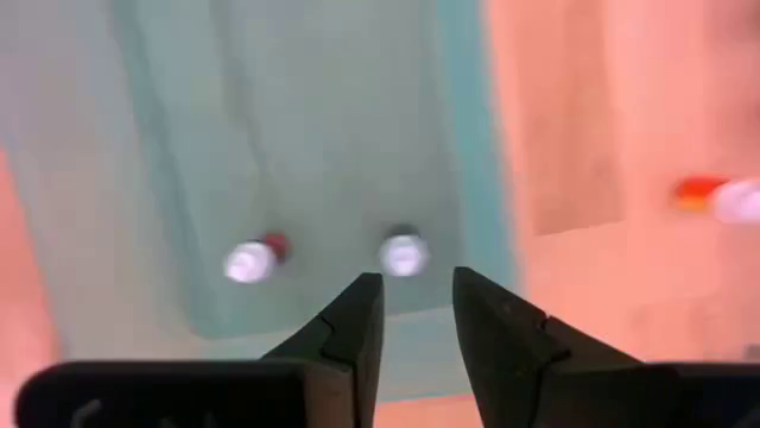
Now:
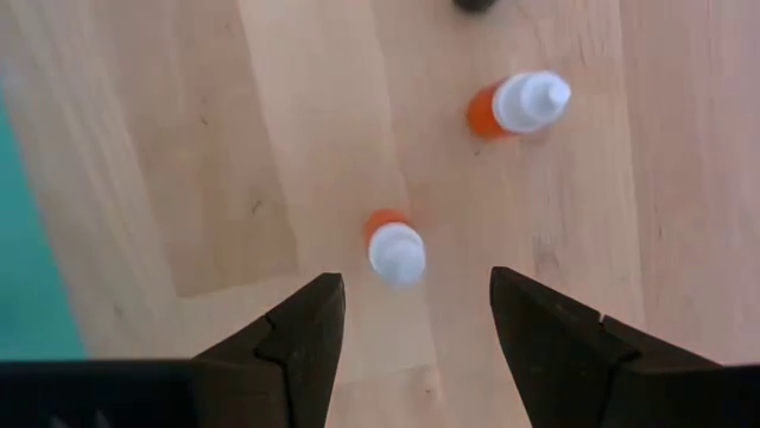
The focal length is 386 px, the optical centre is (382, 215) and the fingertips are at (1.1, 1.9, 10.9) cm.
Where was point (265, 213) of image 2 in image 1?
[606, 176]
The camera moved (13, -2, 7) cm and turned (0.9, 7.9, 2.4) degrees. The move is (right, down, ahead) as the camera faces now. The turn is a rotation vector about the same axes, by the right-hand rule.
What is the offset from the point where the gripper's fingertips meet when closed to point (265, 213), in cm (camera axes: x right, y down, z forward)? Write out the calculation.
In image 1: (606, 176)
Lens distortion: small
Without the rotation = (606, 176) rotated by (-0.9, -7.9, -2.4) degrees = (538, 177)
Disparity in x = 538 - 265 = 273 px
Pixels from centre = 538 - 382 = 156 px
Depth = (focal length × move right - pixels from centre × move ahead) / disparity = (386 × 13 - 156 × 7) / 273 = (5018 - 1092) / 273 = 3926 / 273 = 14.4 cm
Right of the camera = (x - centre x) × depth / focal length = (265 - 382) × 14.4 / 386 = -4.4 cm
Down from the camera = (y - centre y) × depth / focal length = (213 - 215) × 14.4 / 386 = -0.1 cm
From the fingertips = (right, down, depth) - fingertips = (-4.4, -0.1, 14.4) - (1.1, 1.9, 10.9) = (-5.5, -2.0, 3.5) cm
Between the fingers? no
